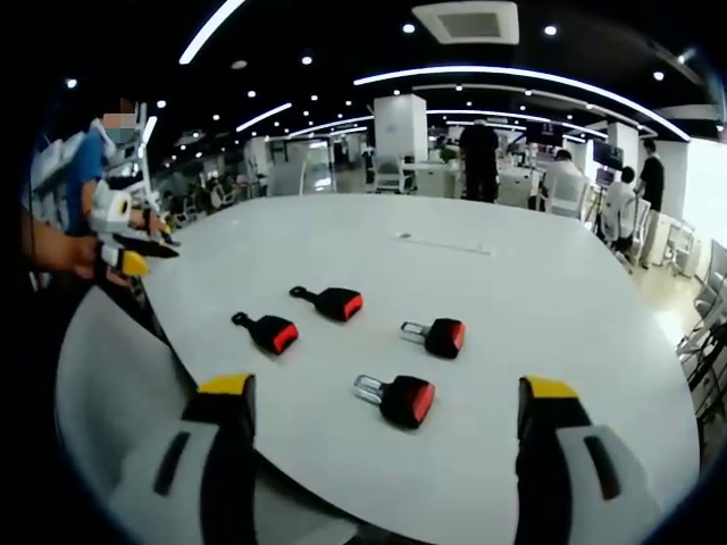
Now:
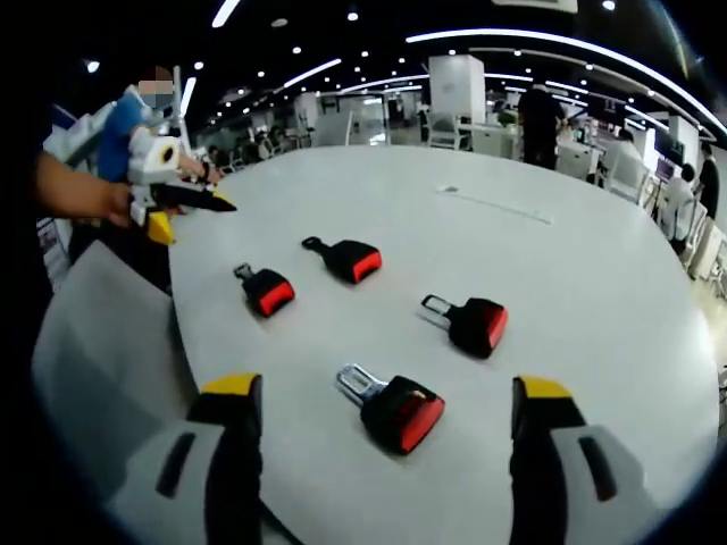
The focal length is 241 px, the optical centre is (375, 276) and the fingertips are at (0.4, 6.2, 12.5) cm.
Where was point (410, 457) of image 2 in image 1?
[420, 428]
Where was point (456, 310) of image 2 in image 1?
[426, 329]
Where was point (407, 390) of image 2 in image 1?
[407, 381]
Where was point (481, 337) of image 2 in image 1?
[448, 344]
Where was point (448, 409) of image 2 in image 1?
[437, 392]
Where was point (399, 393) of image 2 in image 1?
[403, 384]
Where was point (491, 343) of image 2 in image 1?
[456, 347]
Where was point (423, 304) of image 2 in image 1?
[401, 329]
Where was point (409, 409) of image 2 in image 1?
[413, 393]
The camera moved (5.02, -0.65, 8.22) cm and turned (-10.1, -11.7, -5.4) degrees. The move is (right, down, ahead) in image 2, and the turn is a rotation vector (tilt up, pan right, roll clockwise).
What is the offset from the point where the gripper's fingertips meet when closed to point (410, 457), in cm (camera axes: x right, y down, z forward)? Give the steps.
In image 1: (420, 428)
Lens distortion: too large to triangulate
Depth by eye ≈ 13.5 cm
Right of the camera ≈ 2.5 cm
Down from the camera ≈ 13.0 cm
From the fingertips = (right, down, depth) - fingertips = (2.5, 13.0, 13.5) - (0.4, 6.2, 12.5) = (2.1, 6.8, 1.0) cm
If I closed now, would that point be between the fingertips? no
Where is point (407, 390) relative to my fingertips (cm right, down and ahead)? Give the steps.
In image 1: (407, 381)
Lens distortion: small
With the camera's turn undone = (407, 381) rotated by (10.1, 11.7, 5.4) degrees = (448, 342)
Parallax in y = 342 - 390 = -48 px
Pixels from centre = 342 - 276 = 66 px
Depth = (focal length * move down - pixels from centre * move ahead) / parallax = (241 * (-0.65) - 66 * 8.22) / (-48) = (-156.65 - 542.52) / (-48) = -699.17 / (-48) = 14.6 cm
Right of the camera ≈ 2.1 cm
Down from the camera ≈ 7.6 cm
From the fingertips = (right, down, depth) - fingertips = (2.1, 7.6, 14.6) - (0.4, 6.2, 12.5) = (1.7, 1.4, 2.1) cm
If I closed now, would that point be between the fingertips? no
